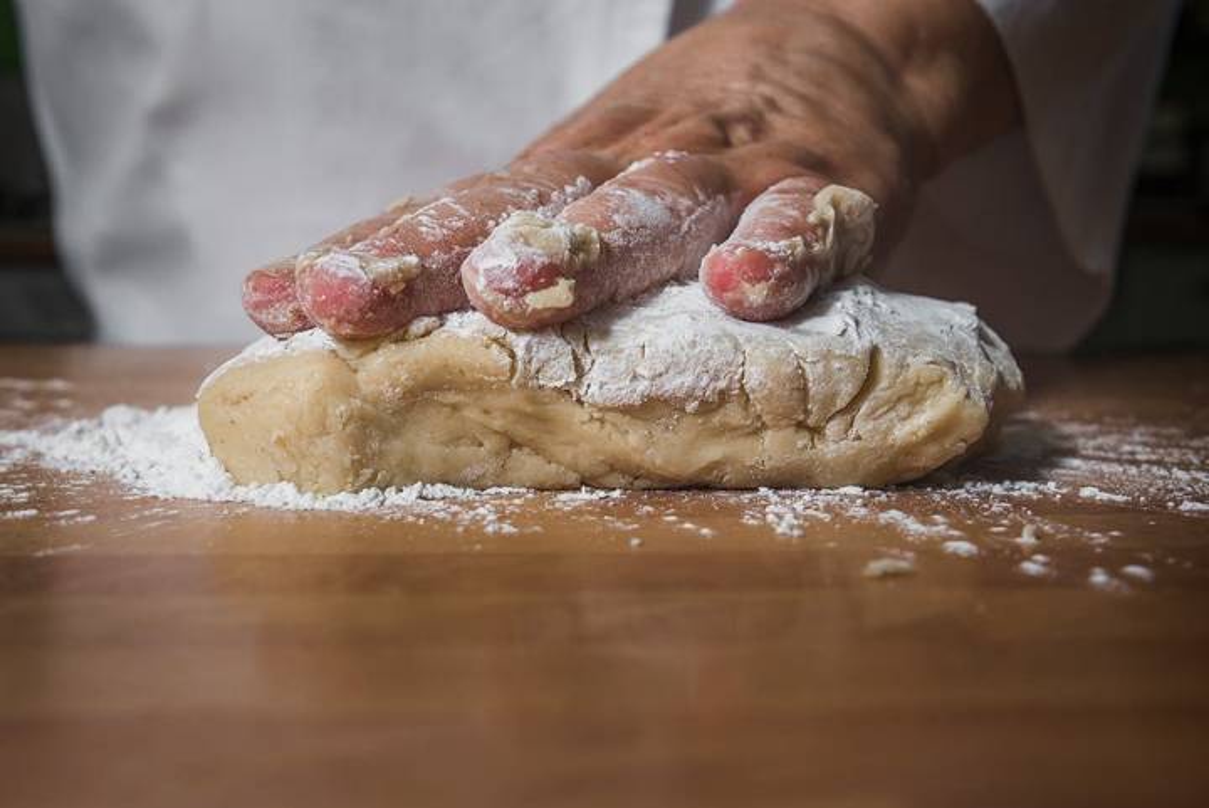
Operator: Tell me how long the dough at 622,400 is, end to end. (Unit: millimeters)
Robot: 210 millimeters end to end.
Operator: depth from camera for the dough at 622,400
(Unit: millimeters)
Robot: It's 488 millimeters away.
